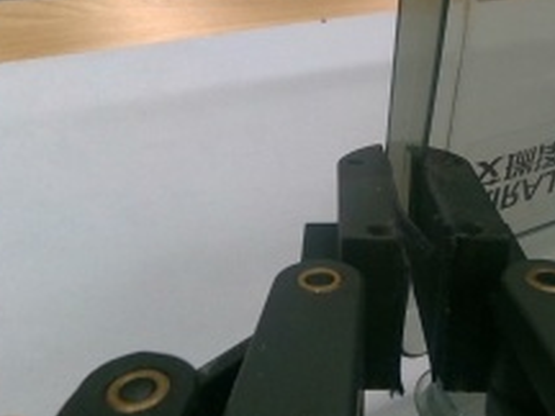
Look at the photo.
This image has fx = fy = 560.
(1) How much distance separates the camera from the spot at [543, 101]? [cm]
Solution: It's 11.1 cm away.
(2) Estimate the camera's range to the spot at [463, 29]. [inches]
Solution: I'd say 3.6 in.
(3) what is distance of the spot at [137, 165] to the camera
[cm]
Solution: 20.8 cm from the camera.
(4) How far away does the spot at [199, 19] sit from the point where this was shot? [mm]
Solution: Roughly 332 mm from the viewpoint.
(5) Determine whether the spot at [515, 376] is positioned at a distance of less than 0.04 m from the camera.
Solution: no
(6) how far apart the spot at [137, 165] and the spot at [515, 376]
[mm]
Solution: roughly 164 mm
